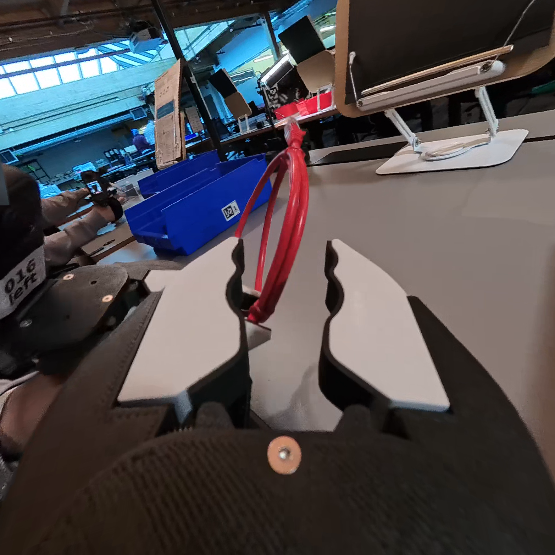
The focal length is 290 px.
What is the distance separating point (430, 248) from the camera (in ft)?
1.037

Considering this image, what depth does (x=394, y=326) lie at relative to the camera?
0.083m

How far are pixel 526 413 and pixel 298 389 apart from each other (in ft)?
0.474

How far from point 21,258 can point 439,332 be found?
0.676 feet

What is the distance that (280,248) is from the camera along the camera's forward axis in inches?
6.44

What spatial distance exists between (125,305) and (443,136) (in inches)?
28.17

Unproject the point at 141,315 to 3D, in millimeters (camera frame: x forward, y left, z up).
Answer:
(87, 40, -11)

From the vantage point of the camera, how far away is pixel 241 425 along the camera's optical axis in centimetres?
23.3

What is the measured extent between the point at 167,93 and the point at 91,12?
5.444 m

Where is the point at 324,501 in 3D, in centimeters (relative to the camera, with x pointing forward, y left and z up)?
(4.7, -0.8, -3.5)

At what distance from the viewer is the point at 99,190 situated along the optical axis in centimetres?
95.4

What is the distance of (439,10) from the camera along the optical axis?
36.9 cm

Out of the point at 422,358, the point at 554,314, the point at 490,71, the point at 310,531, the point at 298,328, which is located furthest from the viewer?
the point at 490,71

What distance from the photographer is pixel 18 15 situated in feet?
14.095

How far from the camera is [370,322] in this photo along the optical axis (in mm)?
84

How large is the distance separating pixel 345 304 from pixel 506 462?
1.94 inches

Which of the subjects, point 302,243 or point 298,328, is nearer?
point 298,328

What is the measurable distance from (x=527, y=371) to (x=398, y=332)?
0.551ft

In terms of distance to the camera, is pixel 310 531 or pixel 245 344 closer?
pixel 310 531

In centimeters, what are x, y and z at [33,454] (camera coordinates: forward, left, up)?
(5.8, 4.6, -3.3)

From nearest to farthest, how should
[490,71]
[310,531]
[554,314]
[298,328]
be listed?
[310,531] → [554,314] → [298,328] → [490,71]

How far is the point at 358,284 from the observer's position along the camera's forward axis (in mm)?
99
